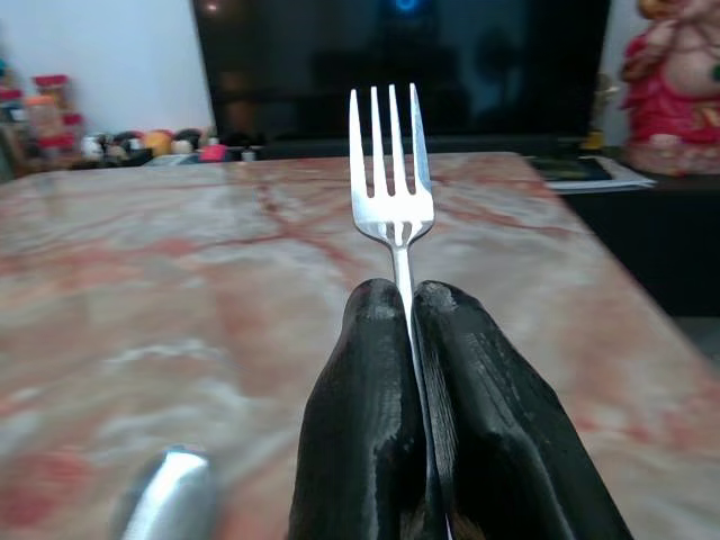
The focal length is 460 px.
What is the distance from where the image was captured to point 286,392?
260 mm

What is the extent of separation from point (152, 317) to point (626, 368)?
0.322 m

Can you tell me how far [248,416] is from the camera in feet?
0.805

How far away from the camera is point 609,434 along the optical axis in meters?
0.219

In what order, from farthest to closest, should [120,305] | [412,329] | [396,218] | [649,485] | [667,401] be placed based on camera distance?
[120,305]
[667,401]
[649,485]
[396,218]
[412,329]

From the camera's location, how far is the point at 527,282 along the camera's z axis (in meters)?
0.354

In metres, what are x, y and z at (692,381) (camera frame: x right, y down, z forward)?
(0.181, 0.063, 0.248)

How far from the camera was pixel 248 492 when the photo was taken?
0.668 feet

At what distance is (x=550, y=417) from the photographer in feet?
0.202

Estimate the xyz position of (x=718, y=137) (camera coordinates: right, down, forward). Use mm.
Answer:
(833, -298, 1055)

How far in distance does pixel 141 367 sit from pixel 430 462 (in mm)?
267

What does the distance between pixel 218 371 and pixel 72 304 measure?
177mm

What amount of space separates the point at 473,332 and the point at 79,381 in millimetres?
290

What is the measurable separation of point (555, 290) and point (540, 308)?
0.030m

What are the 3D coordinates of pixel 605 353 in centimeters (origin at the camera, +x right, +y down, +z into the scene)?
(14.8, 5.3, 27.3)

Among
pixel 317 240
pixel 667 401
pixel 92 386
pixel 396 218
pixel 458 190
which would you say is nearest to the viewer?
pixel 396 218

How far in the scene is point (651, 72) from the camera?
1.067 metres

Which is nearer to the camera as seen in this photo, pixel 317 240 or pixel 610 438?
pixel 610 438

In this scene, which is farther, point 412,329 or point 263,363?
point 263,363

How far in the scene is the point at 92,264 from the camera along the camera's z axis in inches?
17.30

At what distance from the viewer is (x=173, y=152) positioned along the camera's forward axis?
1.425 meters

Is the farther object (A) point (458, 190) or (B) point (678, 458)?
(A) point (458, 190)

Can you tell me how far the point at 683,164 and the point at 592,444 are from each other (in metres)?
1.109
